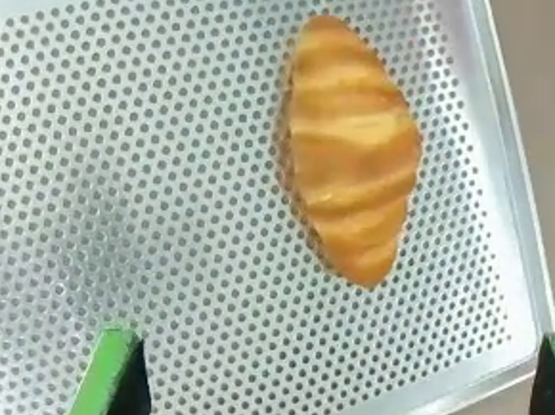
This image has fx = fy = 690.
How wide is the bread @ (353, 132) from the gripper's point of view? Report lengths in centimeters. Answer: Close to 6.9 centimeters.
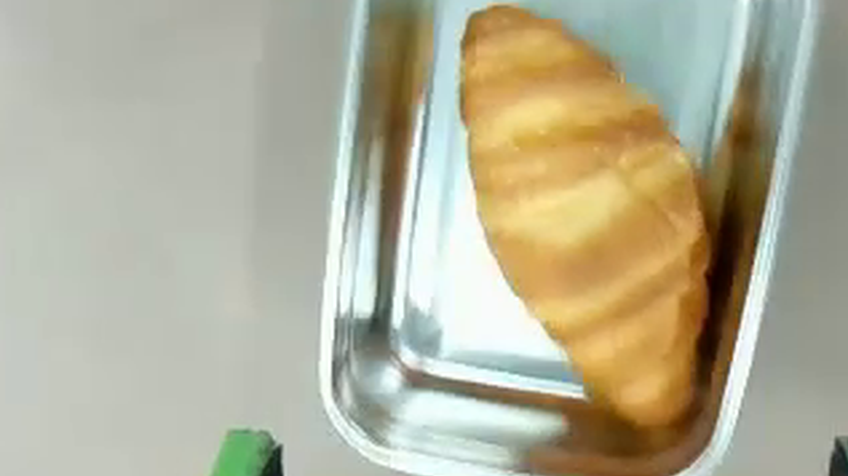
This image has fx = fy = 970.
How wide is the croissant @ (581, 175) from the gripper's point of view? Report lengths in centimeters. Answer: Close to 6.4 centimeters.
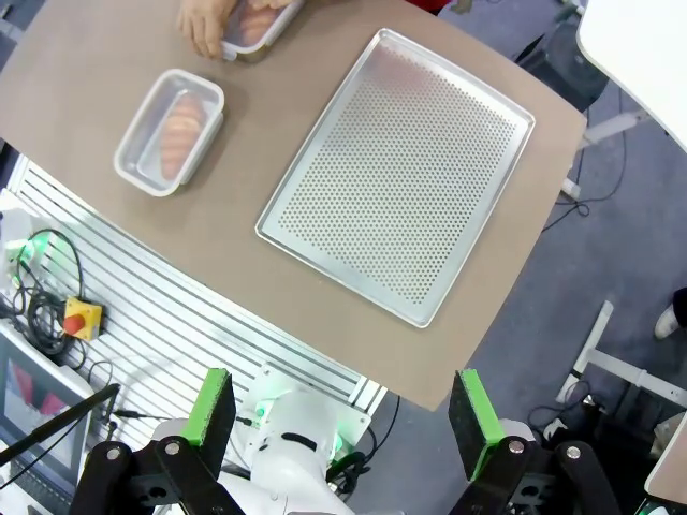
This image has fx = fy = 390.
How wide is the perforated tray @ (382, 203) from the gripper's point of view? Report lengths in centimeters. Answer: Close to 30.8 centimeters.
